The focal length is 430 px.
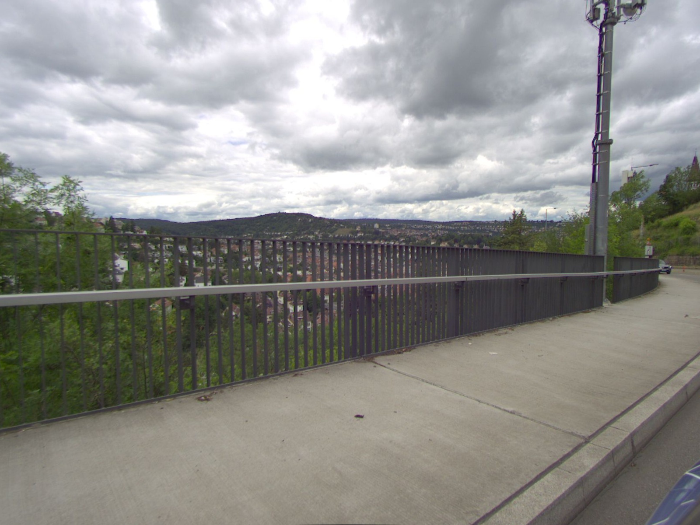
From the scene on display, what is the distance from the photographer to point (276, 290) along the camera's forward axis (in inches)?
159

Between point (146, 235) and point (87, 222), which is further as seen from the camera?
point (87, 222)

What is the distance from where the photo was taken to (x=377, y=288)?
5.00 metres

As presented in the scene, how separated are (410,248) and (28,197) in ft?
17.0

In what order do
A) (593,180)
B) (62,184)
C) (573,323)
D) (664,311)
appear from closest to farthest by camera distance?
(62,184)
(573,323)
(664,311)
(593,180)

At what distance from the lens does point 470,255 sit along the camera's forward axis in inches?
256

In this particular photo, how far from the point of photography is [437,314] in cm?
604

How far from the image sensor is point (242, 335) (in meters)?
37.8

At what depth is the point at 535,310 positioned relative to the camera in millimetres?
8180

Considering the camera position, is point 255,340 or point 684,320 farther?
point 255,340

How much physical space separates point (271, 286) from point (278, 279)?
151 millimetres

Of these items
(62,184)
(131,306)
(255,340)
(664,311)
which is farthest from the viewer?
(255,340)

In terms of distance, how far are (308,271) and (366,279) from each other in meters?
0.71

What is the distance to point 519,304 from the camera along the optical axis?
7724 mm

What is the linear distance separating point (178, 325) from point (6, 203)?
285 cm

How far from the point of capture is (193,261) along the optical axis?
3.72 m

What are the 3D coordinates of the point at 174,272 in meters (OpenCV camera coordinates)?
(-3.71, 0.20, 9.18)

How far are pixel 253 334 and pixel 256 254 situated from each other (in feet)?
119

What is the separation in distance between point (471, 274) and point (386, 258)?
1708mm

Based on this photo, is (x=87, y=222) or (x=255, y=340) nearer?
(x=87, y=222)

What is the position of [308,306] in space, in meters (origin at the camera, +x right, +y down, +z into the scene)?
(-0.43, 0.44, 4.49)

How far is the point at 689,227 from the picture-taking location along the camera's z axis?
6928 cm

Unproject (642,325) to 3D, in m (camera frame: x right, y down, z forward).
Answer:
(5.53, 1.15, 8.23)
